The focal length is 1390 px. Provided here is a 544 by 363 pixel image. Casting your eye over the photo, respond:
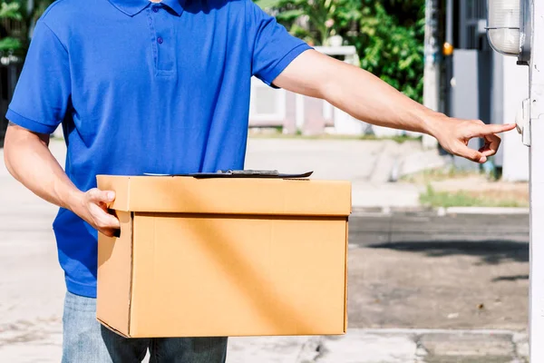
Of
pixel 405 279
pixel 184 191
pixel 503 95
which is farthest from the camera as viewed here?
pixel 503 95

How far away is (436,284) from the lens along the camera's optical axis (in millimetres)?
10777

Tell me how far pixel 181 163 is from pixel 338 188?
58 cm

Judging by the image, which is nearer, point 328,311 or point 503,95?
point 328,311

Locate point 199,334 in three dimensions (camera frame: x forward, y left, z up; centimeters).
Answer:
(333, 17, -36)

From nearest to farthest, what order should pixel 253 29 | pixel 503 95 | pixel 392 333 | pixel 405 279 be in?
pixel 253 29
pixel 392 333
pixel 405 279
pixel 503 95

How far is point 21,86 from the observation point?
11.9 ft

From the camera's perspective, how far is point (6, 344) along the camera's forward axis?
8.06 metres

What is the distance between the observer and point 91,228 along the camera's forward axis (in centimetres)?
373

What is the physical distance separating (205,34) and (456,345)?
462 centimetres

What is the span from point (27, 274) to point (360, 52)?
3470 centimetres

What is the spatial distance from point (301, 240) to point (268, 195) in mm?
154

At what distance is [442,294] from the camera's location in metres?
10.2

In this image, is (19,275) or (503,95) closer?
(19,275)

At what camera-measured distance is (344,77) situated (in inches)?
151

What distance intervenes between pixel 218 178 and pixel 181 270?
241 mm

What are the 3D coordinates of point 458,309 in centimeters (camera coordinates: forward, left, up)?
(951, -127, -87)

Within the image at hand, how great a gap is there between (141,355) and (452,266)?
27.1 feet

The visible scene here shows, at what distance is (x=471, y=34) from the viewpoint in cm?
2773

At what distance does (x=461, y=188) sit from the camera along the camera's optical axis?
20.2 m

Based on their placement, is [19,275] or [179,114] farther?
[19,275]

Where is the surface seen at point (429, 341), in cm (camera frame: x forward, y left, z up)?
(812, -92, -93)

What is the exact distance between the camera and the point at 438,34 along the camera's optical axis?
34982mm
